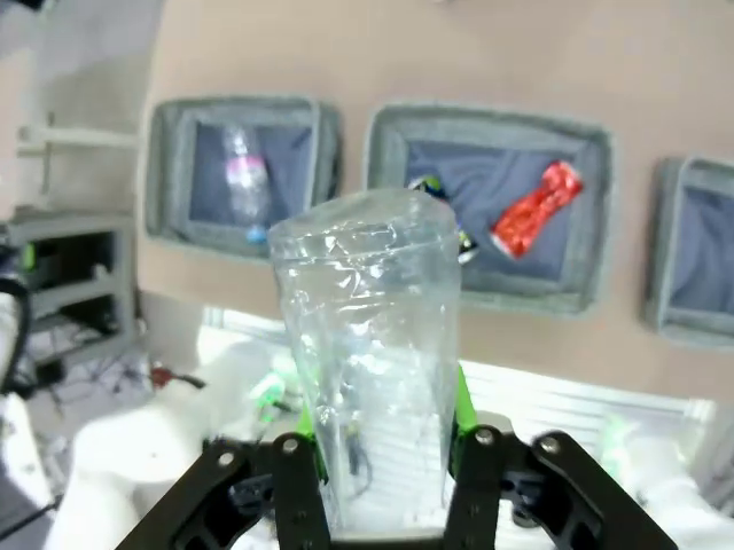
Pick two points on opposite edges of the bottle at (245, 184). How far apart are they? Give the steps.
True span ≈ 5.4 cm
Endpoints: (229, 187), (267, 181)
Span in the image = √((267 - 229)² + (187 - 181)²) = 38 px
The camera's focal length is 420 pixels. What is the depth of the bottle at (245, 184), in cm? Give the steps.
Depth = focal length × true span / span in the image = 420 × 5.4 / 38 = 59.7 cm
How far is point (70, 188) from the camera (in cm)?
196.9
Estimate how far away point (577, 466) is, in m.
0.088
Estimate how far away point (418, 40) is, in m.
0.496
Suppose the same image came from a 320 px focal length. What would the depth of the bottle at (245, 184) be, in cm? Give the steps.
Depth = focal length × true span / span in the image = 320 × 5.4 / 38 = 45.5 cm
